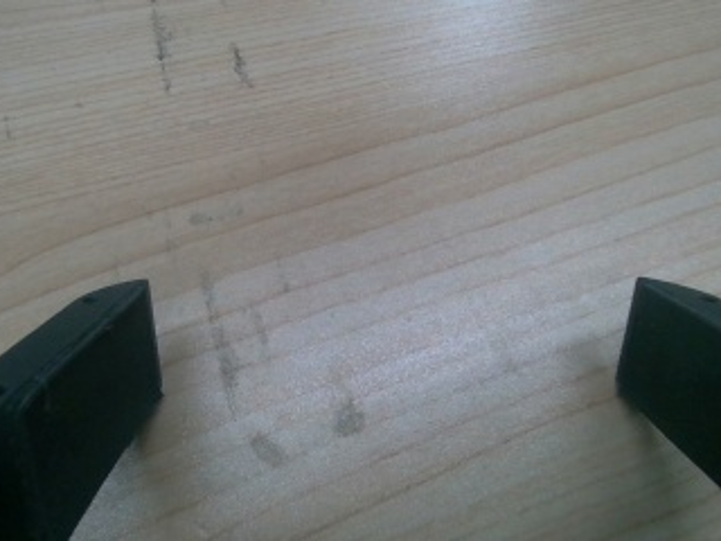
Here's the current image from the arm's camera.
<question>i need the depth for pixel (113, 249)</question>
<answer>It's about 110 mm away.</answer>
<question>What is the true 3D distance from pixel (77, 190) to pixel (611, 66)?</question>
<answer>It comes to 149 mm.</answer>
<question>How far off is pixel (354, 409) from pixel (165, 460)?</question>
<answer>About 37 mm.</answer>
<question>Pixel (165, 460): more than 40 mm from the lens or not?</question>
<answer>Yes</answer>
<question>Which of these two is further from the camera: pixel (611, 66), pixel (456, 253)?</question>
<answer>I'd go with pixel (611, 66).</answer>
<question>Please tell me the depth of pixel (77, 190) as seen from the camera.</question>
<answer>I'd say 117 mm.</answer>
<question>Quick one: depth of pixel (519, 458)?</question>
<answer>It's roughly 94 mm from the lens.</answer>
